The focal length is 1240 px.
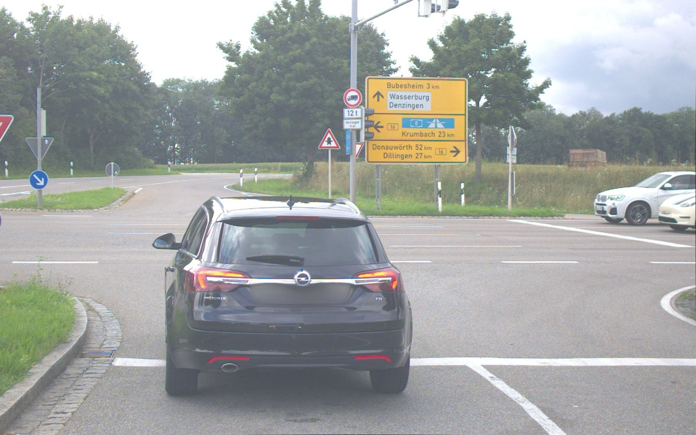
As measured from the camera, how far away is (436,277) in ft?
67.0

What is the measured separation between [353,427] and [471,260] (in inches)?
609

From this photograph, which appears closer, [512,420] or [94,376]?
[512,420]

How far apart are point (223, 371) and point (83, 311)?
5.55 meters

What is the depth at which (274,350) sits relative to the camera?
27.2 ft

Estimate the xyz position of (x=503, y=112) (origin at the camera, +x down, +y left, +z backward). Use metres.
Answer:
(-4.51, -7.15, -56.30)

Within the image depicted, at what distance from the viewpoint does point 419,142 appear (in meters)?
40.4

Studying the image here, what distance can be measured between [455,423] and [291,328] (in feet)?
4.24

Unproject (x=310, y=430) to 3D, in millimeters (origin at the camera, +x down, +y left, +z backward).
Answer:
(1386, 225, -7951)

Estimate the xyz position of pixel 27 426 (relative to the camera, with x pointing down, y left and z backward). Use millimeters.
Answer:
(1369, 2052, -8020)

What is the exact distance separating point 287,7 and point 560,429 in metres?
64.6

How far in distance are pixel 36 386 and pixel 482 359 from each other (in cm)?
434

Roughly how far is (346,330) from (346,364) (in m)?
0.25

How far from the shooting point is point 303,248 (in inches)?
336

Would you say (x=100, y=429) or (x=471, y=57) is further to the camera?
(x=471, y=57)

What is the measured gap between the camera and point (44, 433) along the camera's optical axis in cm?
781

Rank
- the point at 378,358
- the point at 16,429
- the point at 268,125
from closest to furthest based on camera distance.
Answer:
the point at 16,429
the point at 378,358
the point at 268,125

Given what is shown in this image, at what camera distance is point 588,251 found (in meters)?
26.4

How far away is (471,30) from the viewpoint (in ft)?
190

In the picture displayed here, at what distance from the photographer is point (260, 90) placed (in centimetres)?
6897

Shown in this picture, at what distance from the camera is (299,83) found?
68.5m

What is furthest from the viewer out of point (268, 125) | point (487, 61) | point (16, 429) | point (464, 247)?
point (268, 125)
